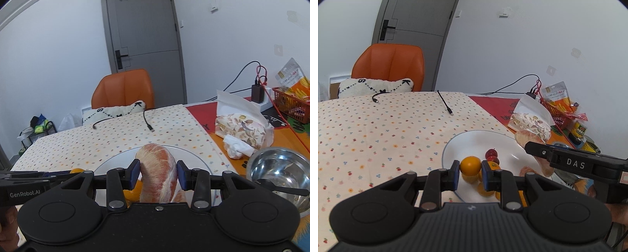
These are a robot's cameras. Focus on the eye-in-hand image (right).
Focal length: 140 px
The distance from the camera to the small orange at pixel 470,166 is 5.7 in.
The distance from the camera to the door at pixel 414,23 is 45.6 in.
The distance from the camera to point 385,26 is 38.4 in.
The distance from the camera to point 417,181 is 3.6 in.
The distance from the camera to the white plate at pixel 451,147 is 9.5 in.
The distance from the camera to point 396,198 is 2.3 in.
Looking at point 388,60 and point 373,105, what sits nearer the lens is point 373,105.
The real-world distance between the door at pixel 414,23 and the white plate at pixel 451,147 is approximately 62.9 in.
